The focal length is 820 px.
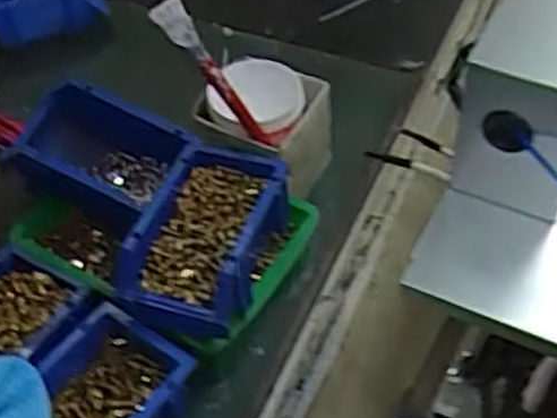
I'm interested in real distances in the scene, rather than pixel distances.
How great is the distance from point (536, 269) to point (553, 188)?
0.229 ft

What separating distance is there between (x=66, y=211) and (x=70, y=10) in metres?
0.384

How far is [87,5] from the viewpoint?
1.068 meters

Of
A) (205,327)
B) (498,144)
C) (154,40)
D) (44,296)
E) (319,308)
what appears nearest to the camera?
(498,144)

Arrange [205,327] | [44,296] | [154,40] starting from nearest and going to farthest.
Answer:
[205,327] → [44,296] → [154,40]

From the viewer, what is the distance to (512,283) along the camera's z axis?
21.87 inches

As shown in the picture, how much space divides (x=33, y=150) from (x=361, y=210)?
35.5 centimetres

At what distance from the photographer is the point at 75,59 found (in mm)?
1065

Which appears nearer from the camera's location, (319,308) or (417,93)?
(319,308)

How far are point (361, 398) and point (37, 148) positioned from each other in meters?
0.368

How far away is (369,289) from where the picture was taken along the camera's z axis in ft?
2.743

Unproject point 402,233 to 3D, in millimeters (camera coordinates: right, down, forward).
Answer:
(133, 27, 879)

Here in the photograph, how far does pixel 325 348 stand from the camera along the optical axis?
791 mm

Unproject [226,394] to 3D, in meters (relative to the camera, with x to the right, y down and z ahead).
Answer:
(-0.046, 0.166, 0.747)

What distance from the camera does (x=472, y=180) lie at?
0.521 meters

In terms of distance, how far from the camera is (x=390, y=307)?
2.625ft

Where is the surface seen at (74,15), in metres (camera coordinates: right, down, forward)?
(-0.271, -0.257, 1.088)

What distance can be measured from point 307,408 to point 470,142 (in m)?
0.351

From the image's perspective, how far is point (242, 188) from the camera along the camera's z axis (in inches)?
29.08

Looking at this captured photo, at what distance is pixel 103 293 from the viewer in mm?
729

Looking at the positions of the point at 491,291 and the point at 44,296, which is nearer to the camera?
the point at 491,291

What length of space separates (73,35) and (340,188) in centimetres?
42.6
